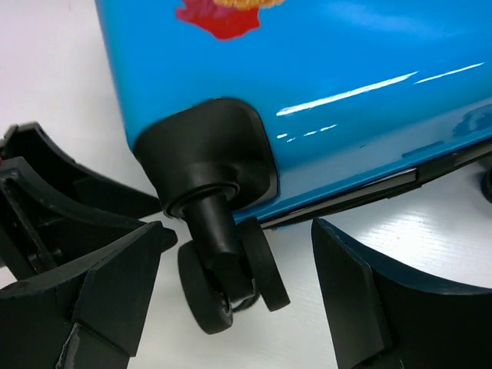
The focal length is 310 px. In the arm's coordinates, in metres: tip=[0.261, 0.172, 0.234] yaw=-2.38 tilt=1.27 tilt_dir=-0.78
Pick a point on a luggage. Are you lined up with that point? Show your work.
Luggage: at (346, 77)
Going straight down, the gripper lands at: (241, 234)
Offset right in the image: about 0.060 m
Offset up in the image: about 0.075 m
Image right, in the arm's axes = (cos(yaw), sin(yaw)) = (cos(-2.38), sin(-2.38)) = (-0.724, -0.690)
Image up, in the arm's axes = (-sin(yaw), cos(yaw)) = (0.690, -0.724)
Move = offset right * image right + offset up * image up = 0.060 * (-0.724, -0.690) + 0.075 * (0.690, -0.724) = (0.008, -0.096) m
New position = tip + move = (0.261, 0.172) + (0.008, -0.096) = (0.269, 0.076) m
Distance to move = sqrt(0.008^2 + (-0.096)^2) = 0.096 m
Lined up (within 0.02 m)? 0.096 >= 0.02, so no
